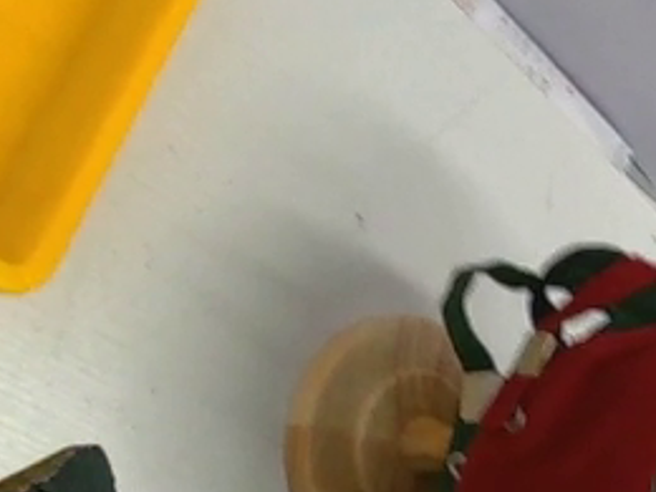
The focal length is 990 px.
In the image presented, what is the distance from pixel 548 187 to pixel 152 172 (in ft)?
1.013

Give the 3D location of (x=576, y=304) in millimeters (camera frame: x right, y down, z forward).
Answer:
(105, 24, 410)

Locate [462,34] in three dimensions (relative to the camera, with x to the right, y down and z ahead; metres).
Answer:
(0.089, -0.137, 0.662)

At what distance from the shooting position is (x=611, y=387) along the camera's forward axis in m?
0.387

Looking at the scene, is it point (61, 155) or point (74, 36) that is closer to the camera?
point (61, 155)

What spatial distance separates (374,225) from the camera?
23.58 inches

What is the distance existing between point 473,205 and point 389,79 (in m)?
0.100

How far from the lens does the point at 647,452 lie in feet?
1.236

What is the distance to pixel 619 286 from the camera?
0.425 metres

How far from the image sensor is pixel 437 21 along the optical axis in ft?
2.123

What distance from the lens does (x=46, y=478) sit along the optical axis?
0.422ft

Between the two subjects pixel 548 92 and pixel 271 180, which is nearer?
pixel 271 180

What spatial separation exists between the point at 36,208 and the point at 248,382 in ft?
0.521

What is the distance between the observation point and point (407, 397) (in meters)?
0.562

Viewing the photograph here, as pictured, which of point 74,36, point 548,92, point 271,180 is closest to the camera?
point 74,36

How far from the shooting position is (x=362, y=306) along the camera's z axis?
23.13 inches

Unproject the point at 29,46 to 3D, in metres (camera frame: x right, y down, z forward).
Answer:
(-0.135, -0.089, 0.477)

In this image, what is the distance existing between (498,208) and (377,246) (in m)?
0.112

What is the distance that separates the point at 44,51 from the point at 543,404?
0.280 metres

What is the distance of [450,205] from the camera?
0.639 m

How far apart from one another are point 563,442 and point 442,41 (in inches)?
13.24

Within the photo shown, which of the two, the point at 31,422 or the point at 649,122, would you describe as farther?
the point at 649,122

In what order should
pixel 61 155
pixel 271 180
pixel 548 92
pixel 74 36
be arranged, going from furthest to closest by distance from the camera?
pixel 548 92 → pixel 271 180 → pixel 74 36 → pixel 61 155
